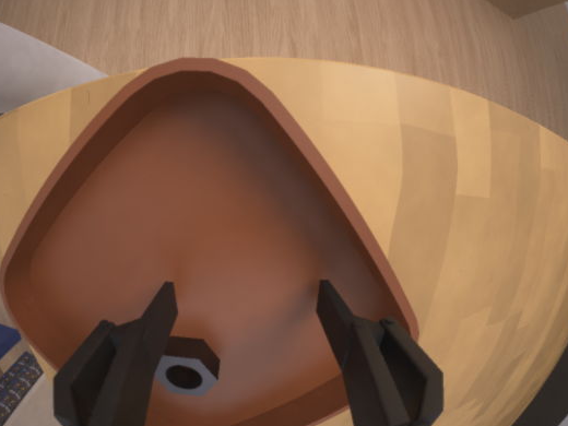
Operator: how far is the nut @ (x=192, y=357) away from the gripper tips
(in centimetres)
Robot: 5.0 centimetres
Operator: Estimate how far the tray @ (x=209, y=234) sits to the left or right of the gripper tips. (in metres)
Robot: left: 0.020 metres
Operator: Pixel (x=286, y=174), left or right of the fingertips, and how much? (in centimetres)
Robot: right: 2.1 centimetres
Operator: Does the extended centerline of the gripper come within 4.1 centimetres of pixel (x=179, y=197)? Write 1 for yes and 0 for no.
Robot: 0
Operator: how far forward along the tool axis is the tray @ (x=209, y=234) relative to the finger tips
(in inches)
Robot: 0.3 inches
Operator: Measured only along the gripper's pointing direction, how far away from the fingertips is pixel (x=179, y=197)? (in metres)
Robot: 0.009 metres
